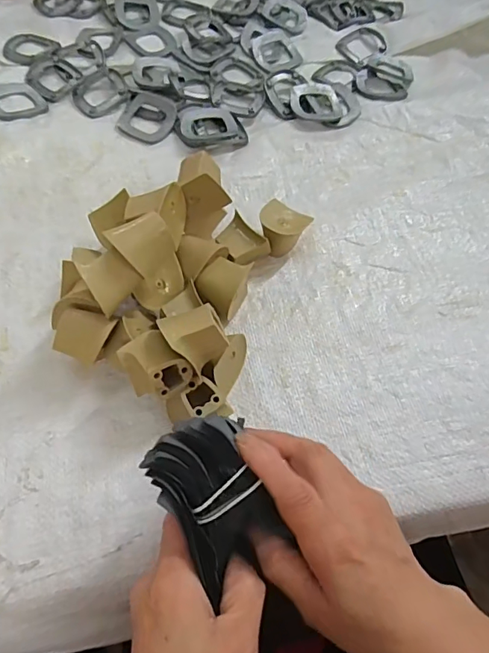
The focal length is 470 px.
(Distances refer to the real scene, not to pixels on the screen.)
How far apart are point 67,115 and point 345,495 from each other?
501 millimetres

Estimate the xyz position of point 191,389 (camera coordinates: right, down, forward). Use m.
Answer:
(-0.039, 0.046, 0.346)

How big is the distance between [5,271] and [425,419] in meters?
0.387

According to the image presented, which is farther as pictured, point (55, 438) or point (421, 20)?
point (421, 20)

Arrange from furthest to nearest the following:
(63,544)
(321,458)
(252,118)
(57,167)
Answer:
1. (252,118)
2. (57,167)
3. (63,544)
4. (321,458)

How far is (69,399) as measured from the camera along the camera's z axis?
371 millimetres

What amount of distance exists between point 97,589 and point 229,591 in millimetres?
124

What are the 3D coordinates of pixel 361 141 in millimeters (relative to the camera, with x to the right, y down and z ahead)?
(135, -214, 548)

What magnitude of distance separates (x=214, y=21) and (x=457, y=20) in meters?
0.324

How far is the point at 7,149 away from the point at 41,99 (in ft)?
0.302

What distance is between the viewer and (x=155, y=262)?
0.349m

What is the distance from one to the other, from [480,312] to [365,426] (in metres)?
0.162

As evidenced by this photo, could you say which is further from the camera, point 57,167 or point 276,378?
point 57,167

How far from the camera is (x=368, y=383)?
0.396 metres

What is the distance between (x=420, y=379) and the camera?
0.401 metres

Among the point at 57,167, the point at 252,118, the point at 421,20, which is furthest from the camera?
the point at 421,20

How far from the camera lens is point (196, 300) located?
1.233ft

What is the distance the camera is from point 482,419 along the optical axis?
1.269 ft

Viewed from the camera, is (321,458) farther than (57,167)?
No

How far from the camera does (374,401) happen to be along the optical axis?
0.388 metres

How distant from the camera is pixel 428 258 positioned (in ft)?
1.530

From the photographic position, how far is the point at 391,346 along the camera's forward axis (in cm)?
41.5

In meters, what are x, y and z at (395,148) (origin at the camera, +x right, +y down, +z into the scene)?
(0.174, -0.205, 0.546)
